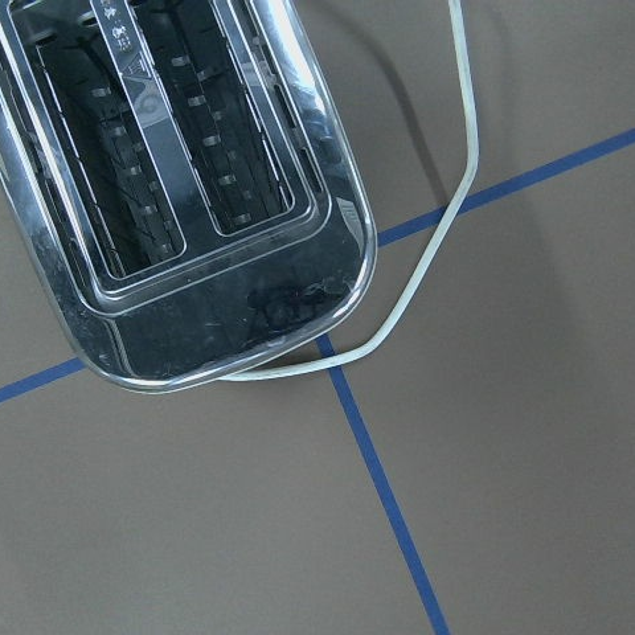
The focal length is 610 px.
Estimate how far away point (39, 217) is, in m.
0.280
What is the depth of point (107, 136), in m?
0.379
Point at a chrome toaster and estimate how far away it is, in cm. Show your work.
Location: (164, 172)
Endpoints: (15, 217), (335, 109)
Size in pixels = √((335 − 15)² + (217 − 109)²) = 338 px
Actual size ≈ 15.4 cm
Distance from the camera = focal length × actual size ÷ size in pixels = 610 × 15.4 ÷ 338 = 27.8 cm
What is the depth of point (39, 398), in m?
0.467
